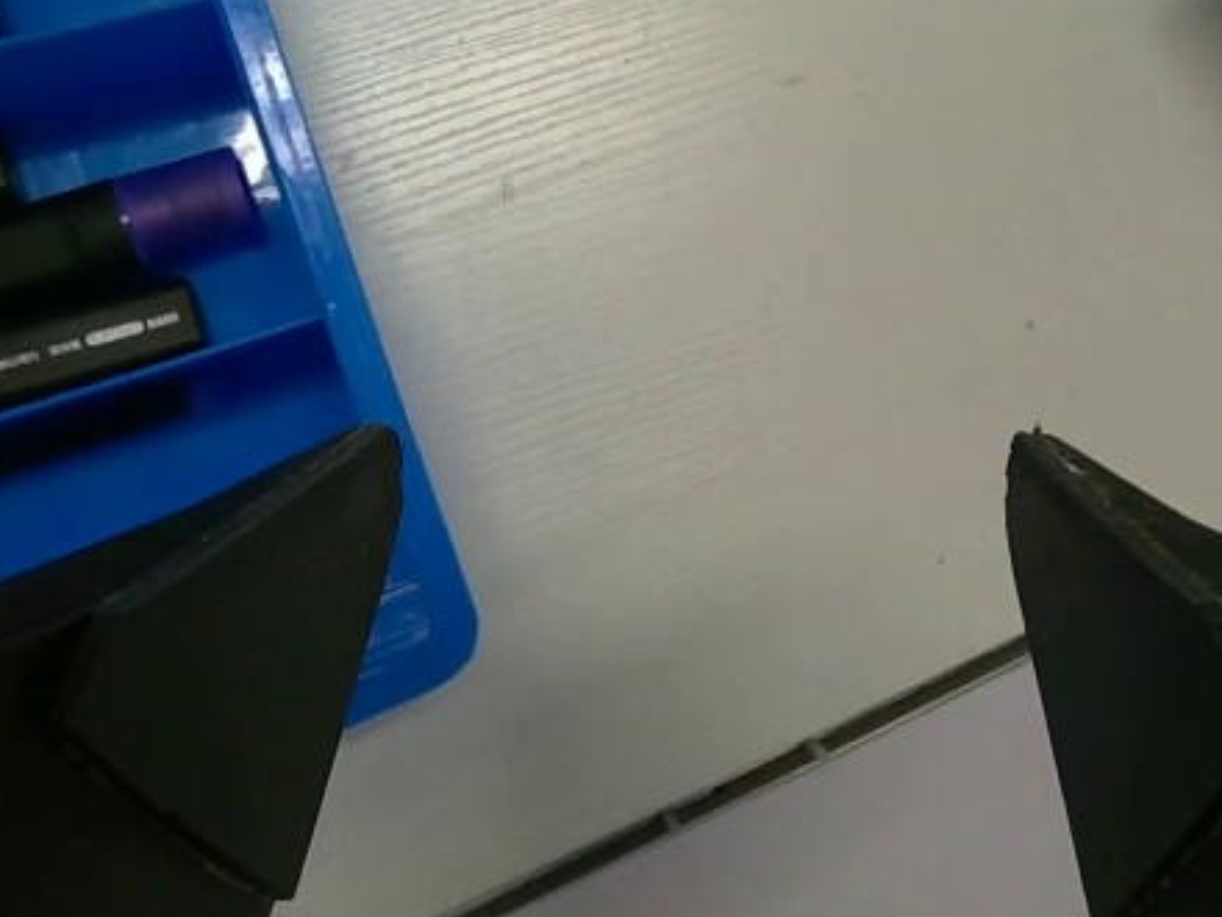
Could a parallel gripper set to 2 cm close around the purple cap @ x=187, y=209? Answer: no
